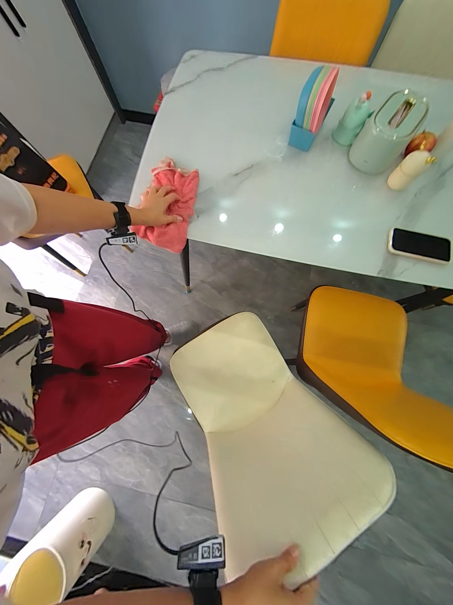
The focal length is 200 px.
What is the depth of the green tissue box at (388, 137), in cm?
58.8
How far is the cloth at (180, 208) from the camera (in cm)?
59.6
